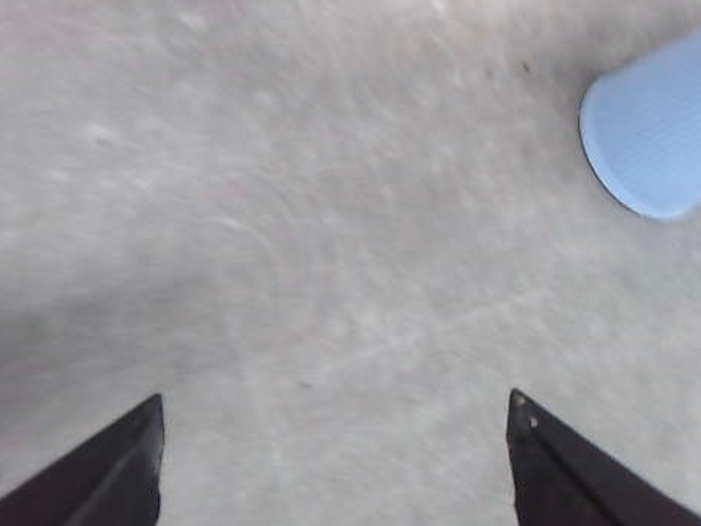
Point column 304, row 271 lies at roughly 0.288 m from the camera.
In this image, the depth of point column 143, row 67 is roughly 0.284 m.
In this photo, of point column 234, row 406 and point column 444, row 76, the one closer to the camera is point column 234, row 406.
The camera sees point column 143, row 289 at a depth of 0.261 m.
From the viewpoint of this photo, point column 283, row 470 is 0.264 m away.
